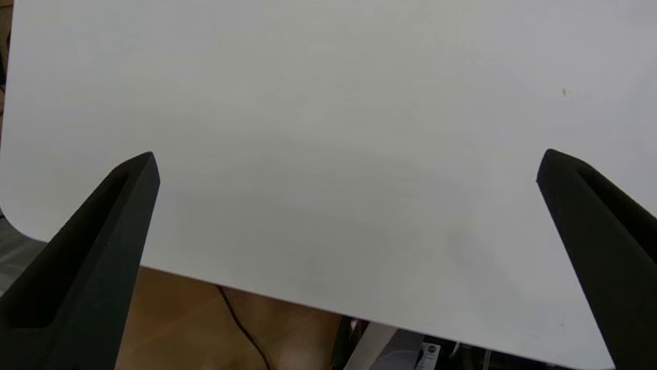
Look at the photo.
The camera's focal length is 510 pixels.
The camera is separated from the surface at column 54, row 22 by 11 inches.
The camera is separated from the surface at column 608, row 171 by 12 inches.
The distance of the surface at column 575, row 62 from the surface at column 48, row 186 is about 13 inches.
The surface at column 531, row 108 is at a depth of 11 inches.
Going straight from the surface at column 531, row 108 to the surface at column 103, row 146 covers 10 inches.
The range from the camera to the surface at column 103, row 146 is 12 inches.
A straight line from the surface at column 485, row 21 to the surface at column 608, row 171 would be 4 inches long.
